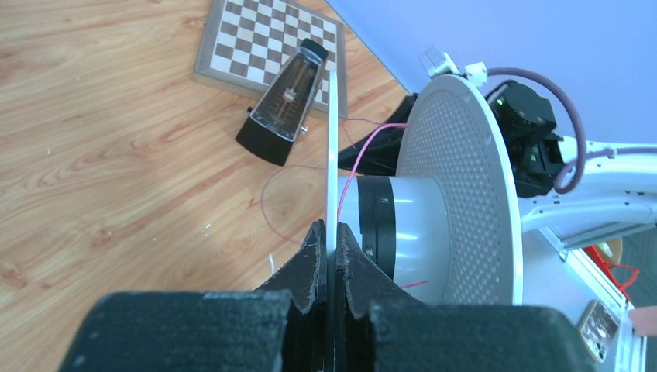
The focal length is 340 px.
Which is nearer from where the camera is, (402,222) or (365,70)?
(402,222)

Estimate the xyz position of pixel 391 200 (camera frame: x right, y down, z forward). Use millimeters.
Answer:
(30, 6, 177)

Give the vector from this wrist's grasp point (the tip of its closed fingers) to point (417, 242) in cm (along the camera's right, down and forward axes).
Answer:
(4.3, 0.9, 1.8)

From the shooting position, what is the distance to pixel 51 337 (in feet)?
1.152

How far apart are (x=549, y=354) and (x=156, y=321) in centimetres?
3.7

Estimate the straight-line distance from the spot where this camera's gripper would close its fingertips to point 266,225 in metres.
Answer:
0.379

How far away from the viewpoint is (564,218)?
506 mm

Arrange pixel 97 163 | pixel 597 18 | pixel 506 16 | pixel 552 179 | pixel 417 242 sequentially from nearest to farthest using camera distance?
pixel 417 242 < pixel 552 179 < pixel 97 163 < pixel 597 18 < pixel 506 16

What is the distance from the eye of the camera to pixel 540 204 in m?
0.511

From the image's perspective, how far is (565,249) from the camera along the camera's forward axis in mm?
820

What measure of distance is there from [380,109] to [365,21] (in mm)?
308

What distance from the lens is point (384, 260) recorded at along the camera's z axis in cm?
16.5

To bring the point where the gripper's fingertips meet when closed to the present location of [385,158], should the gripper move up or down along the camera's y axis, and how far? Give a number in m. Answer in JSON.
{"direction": "up", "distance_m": 0.054}

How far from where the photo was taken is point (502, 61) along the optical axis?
737 millimetres

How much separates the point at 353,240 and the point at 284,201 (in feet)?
1.424

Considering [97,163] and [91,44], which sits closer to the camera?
[97,163]

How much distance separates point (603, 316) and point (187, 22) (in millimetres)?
1096

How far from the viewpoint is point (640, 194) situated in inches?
18.13

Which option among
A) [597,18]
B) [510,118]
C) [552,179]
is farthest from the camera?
[597,18]

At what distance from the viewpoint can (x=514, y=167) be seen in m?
0.407

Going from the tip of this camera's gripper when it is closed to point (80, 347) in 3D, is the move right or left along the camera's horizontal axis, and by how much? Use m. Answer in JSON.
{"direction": "left", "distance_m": 0.022}

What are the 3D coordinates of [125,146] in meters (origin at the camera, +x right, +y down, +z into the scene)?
(-0.295, -0.060, 0.470)

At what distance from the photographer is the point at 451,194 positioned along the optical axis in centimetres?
16.6

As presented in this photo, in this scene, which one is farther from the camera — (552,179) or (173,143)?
(173,143)

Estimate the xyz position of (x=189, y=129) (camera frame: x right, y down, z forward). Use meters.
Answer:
(-0.228, -0.094, 0.525)

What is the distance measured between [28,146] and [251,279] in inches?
12.94

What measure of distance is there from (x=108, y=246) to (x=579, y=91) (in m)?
0.867
